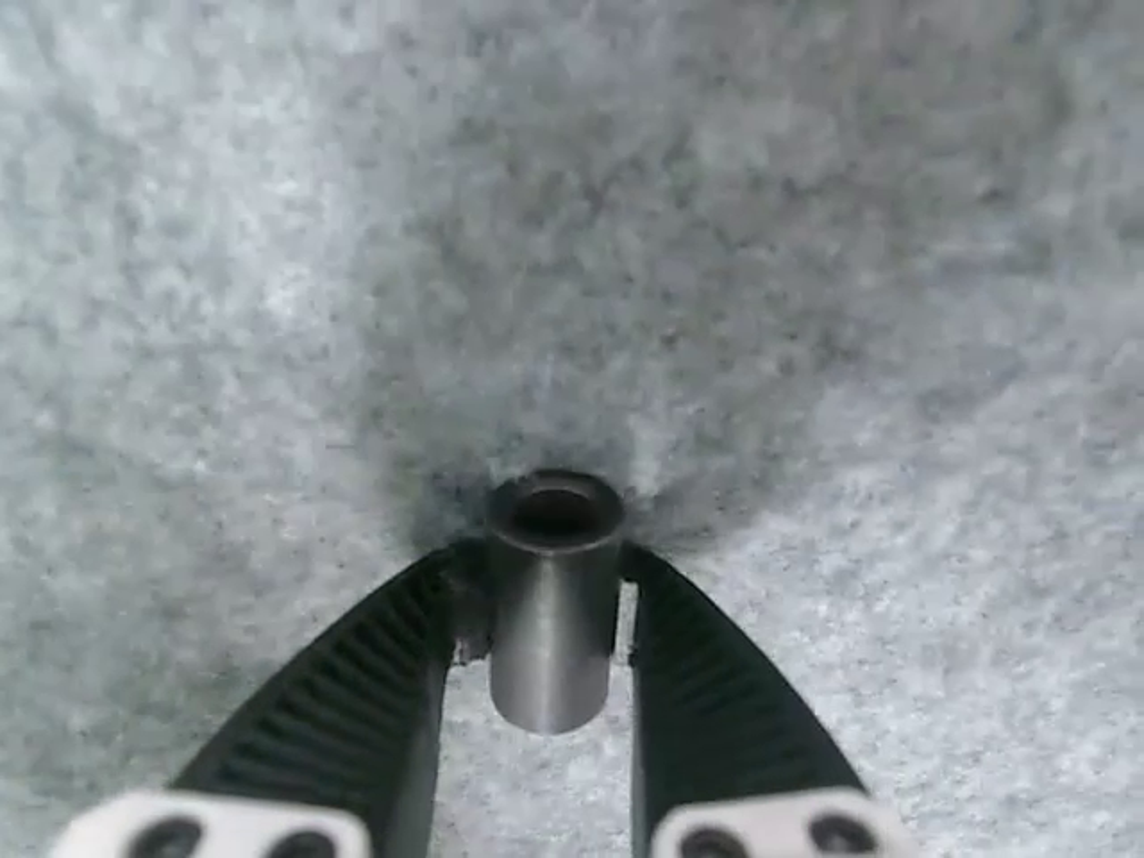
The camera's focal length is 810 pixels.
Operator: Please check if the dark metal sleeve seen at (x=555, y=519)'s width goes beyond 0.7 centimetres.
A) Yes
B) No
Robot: A)
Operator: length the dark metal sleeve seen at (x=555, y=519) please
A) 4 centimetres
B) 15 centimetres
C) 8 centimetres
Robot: A)
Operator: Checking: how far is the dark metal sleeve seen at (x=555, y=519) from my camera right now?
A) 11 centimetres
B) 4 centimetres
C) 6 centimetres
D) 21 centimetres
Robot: A)
